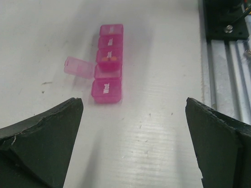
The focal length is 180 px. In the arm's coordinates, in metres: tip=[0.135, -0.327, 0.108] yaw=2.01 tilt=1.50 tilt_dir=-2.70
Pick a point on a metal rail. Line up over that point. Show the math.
Metal rail: at (234, 75)
Going straight down, the gripper lands at: (138, 136)
Error right in the image: about 0.146 m
Error up in the image: about 0.093 m
Image right, in the arm's axes = (cos(yaw), sin(yaw)) = (cos(2.01), sin(2.01)) = (-0.425, 0.905)
Image up, in the arm's axes = (-sin(yaw), cos(yaw)) = (-0.905, -0.425)
Move = error right * image right + error up * image up = 0.146 * (-0.425, 0.905) + 0.093 * (-0.905, -0.425) = (-0.146, 0.093) m
New position = tip + move = (0.135, -0.327) + (-0.146, 0.093) = (-0.011, -0.234) m
Length of the move = sqrt((-0.146)^2 + 0.093^2) = 0.173 m
Lined up already (within 0.02 m)? 0.173 >= 0.02, so no
